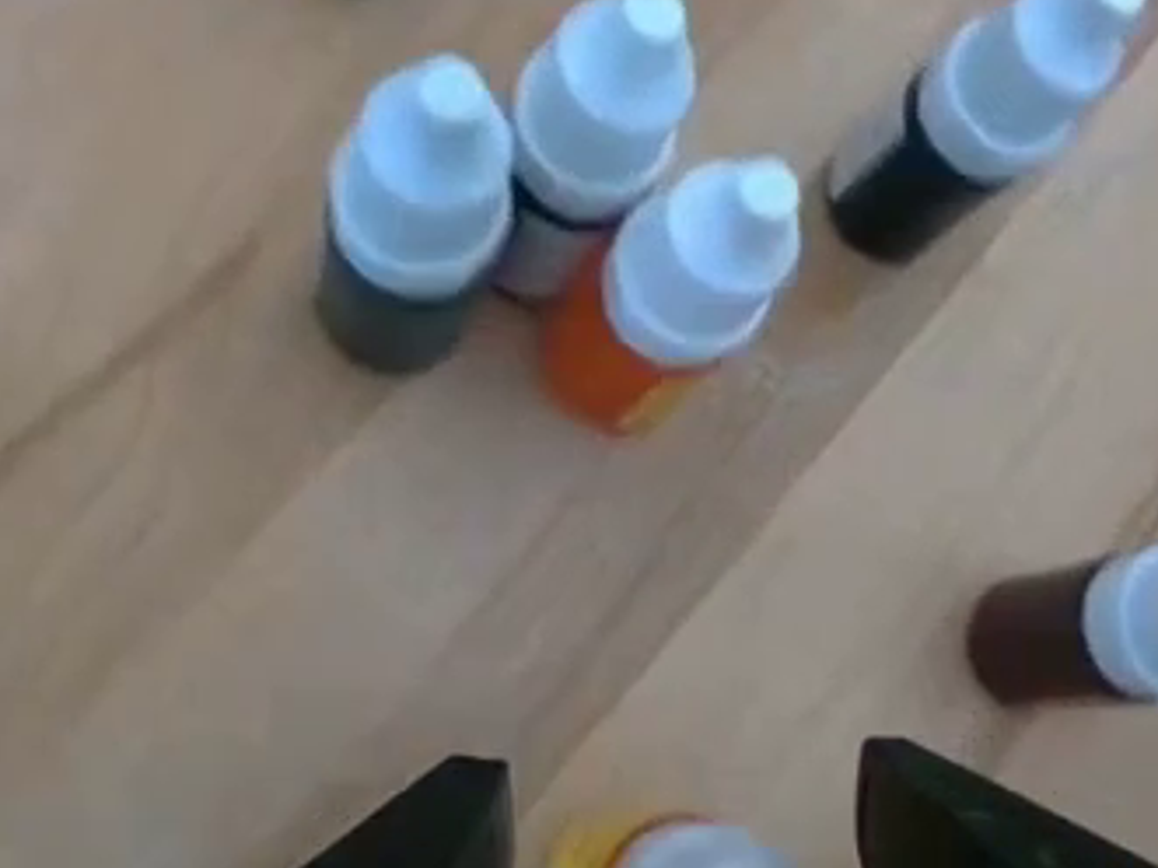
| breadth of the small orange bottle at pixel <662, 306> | 17 millimetres |
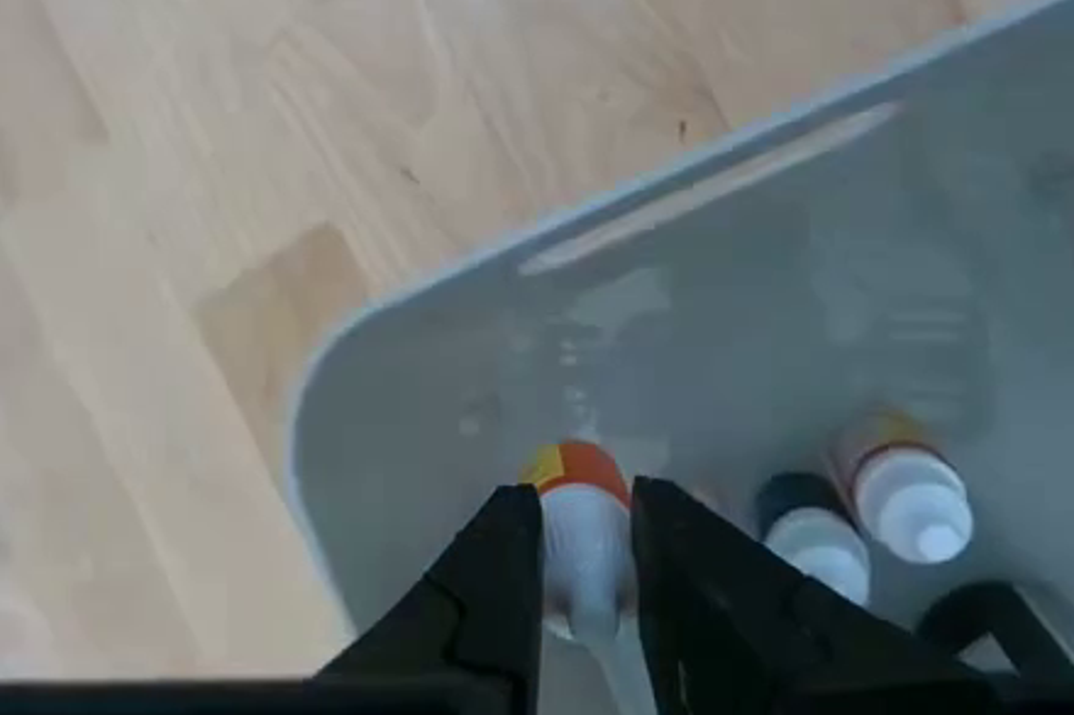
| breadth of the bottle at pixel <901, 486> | 18 millimetres |
